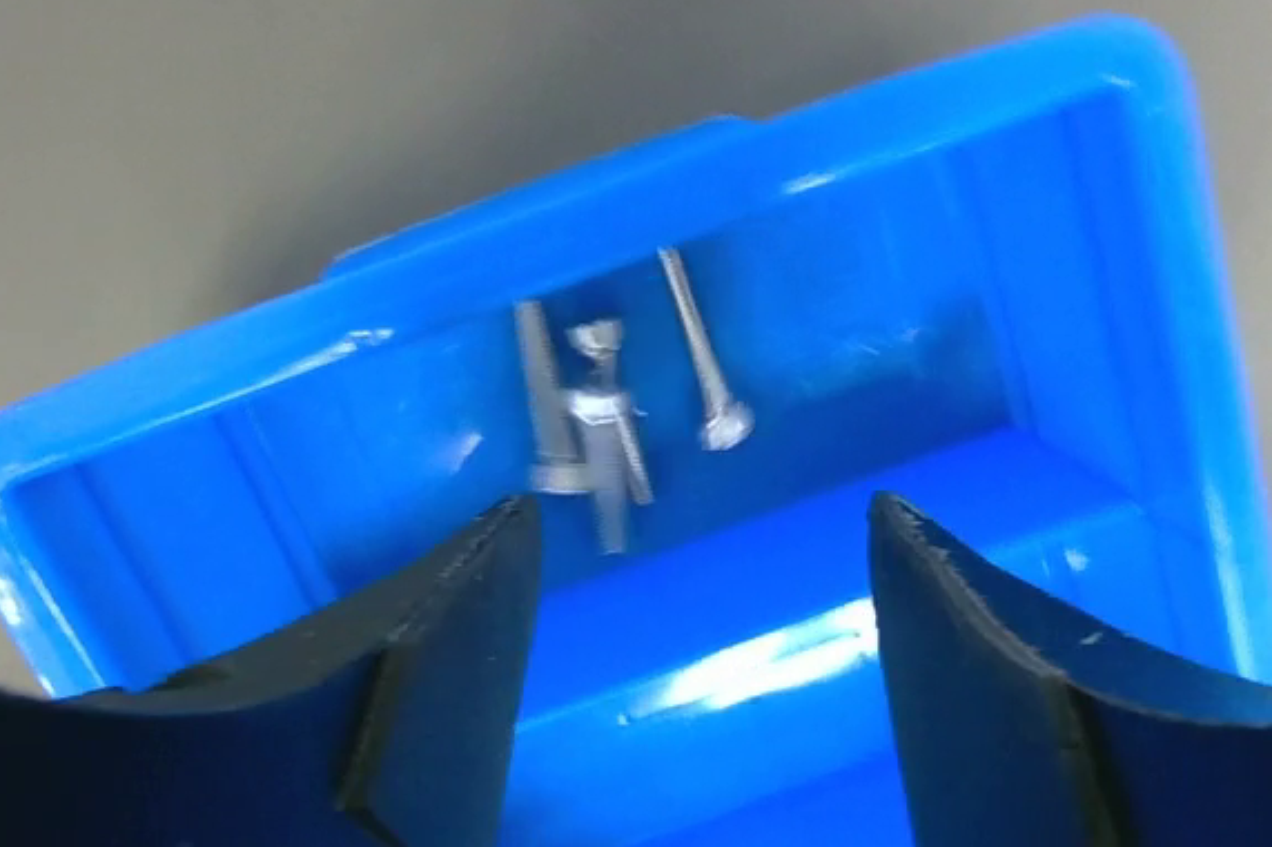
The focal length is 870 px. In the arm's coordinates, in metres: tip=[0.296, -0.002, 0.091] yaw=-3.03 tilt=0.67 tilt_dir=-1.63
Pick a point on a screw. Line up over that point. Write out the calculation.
Screw: pixel (725, 429)
Spot straight below the gripper: (666, 421)
Gap right in the image ~ 0.014 m
Gap up in the image ~ -0.002 m
Image right, in the arm's axes = (cos(yaw), sin(yaw)) = (cos(-3.03), sin(-3.03)) = (-0.994, -0.111)
Image up, in the arm's axes = (-sin(yaw), cos(yaw)) = (0.111, -0.994)
Move = gap right * image right + gap up * image up = 0.014 * (-0.994, -0.111) + (-0.002) * (0.111, -0.994) = (-0.014, 0.000) m
New position = tip + move = (0.296, -0.002) + (-0.014, 0.000) = (0.282, -0.002) m
Length of the move = sqrt((-0.014)**2 + 0.000**2) = 0.014 m
Lined up already (within 0.02 m)? 0.014 < 0.02, so yes
